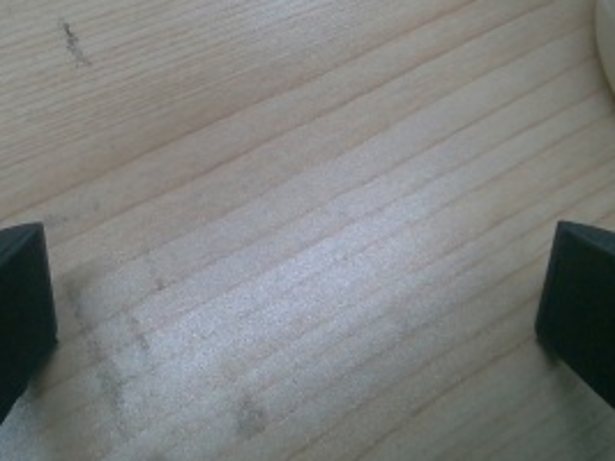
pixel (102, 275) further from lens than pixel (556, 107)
No
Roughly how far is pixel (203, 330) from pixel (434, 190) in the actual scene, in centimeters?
Roughly 6.0 centimeters.
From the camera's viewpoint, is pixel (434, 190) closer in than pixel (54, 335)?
No
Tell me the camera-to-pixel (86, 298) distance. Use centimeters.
Pixel (86, 298) sits about 9.7 centimeters away.
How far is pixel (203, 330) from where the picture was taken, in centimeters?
Somewhere near 9.7 centimeters.
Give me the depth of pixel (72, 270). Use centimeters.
Roughly 9.8 centimeters from the viewpoint.
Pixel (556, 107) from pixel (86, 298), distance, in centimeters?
Close to 12.1 centimeters.
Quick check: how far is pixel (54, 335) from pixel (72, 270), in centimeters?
About 1.5 centimeters, straight-line.
